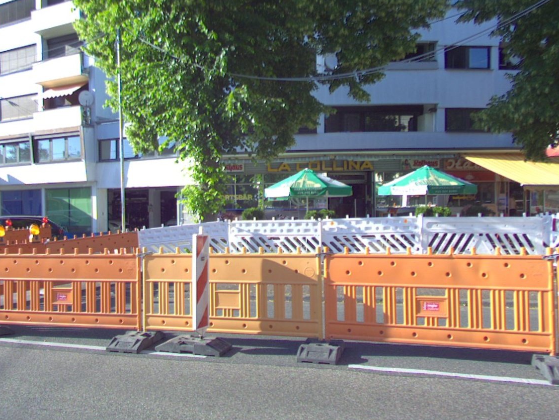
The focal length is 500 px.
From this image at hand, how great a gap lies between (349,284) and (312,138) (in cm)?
1696

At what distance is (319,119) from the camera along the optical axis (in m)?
13.6

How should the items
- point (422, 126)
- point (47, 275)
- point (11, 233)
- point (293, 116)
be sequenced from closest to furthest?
point (47, 275)
point (293, 116)
point (11, 233)
point (422, 126)

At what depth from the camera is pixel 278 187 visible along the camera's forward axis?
1784 cm

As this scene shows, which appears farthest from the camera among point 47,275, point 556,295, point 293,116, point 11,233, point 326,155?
point 326,155

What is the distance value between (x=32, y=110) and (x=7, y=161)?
156 inches

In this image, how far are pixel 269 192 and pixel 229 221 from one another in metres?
6.68

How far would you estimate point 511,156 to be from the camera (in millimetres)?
22198

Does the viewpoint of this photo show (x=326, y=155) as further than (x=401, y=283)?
Yes

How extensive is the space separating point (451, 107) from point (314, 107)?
11.6m

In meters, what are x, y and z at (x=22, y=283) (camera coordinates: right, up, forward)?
(-3.29, -0.92, 5.97)

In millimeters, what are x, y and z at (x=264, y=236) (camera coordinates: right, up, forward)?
(-355, -587, 11329)

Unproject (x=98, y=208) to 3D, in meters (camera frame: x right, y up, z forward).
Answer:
(-9.27, 0.10, 24.44)

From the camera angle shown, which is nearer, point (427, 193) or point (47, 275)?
point (47, 275)

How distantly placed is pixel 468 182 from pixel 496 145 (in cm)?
568

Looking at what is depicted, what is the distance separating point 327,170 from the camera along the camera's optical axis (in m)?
22.1

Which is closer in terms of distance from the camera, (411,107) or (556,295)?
(556,295)

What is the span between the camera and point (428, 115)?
23.0m

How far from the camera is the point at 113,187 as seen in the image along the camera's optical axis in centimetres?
2395

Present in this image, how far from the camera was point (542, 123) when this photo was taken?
41.1 ft

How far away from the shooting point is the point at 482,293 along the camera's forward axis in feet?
17.2

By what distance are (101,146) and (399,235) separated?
1842 centimetres

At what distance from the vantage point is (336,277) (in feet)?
18.1
